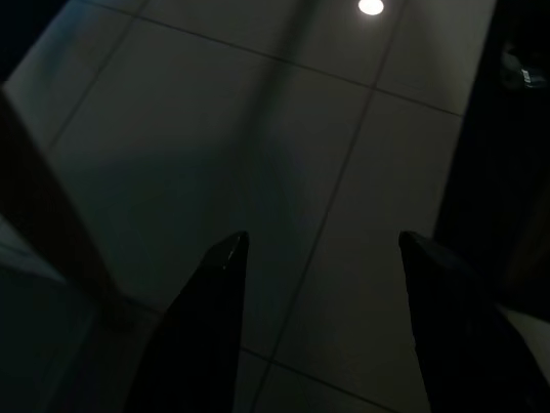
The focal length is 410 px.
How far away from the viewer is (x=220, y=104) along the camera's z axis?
883 millimetres

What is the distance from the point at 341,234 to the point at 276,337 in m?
0.229

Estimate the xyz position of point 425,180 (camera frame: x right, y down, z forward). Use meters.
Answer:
(0.309, -0.052, 0.815)

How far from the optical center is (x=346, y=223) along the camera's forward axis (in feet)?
2.608

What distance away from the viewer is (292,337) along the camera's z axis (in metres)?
0.721

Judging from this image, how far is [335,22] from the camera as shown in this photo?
3.080 feet

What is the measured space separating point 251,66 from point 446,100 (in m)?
0.439

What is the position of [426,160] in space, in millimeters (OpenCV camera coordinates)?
(316, -96, 828)

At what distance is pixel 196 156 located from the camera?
0.849 metres

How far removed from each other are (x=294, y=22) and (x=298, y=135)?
29.9 cm

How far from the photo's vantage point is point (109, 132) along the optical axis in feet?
2.858

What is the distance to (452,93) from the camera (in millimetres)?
869

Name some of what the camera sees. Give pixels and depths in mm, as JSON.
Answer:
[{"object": "floor", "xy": [273, 154], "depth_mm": 845}]

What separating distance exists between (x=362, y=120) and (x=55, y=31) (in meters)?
0.739

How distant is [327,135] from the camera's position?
852 mm
